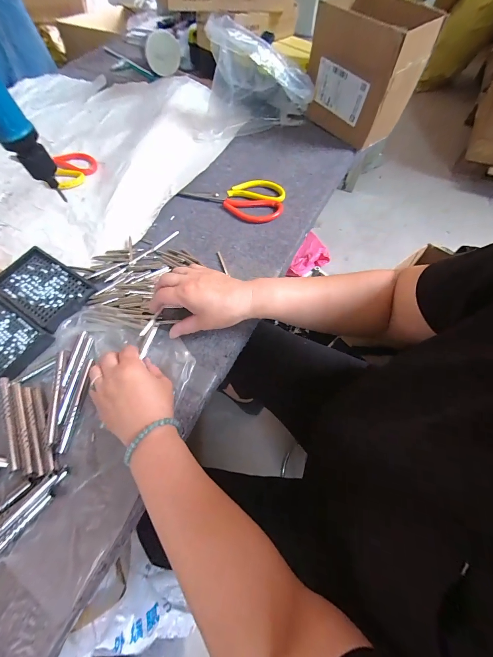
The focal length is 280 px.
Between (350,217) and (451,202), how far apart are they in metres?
0.508

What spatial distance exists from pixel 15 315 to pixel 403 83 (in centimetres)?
75.6

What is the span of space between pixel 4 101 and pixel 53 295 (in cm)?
25.3

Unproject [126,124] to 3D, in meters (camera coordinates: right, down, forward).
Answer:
(-0.294, -0.496, 0.621)

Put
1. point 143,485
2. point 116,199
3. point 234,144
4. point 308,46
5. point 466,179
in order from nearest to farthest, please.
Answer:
point 143,485 < point 116,199 < point 234,144 < point 308,46 < point 466,179

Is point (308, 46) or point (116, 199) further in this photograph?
point (308, 46)

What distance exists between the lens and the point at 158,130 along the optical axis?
53.9 centimetres

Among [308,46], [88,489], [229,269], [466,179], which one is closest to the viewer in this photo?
[88,489]

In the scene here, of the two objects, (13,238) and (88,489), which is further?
(13,238)

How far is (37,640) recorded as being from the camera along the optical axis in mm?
252

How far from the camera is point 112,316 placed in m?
0.386

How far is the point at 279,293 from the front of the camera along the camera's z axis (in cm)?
33.2

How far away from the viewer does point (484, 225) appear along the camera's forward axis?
1.361 meters

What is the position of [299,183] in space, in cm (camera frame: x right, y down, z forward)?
(10.0, -29.0, 53.8)

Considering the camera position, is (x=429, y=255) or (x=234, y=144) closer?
(x=234, y=144)

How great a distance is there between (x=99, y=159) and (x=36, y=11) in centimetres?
197.7

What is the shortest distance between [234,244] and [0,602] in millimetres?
495

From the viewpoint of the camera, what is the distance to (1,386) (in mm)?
319

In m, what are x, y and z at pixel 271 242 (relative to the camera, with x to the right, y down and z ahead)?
(0.038, -0.149, 0.465)

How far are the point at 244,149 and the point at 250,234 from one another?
0.869ft

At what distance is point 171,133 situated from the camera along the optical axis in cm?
55.0

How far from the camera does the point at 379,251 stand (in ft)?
4.391

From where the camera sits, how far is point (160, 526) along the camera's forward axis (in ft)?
0.804
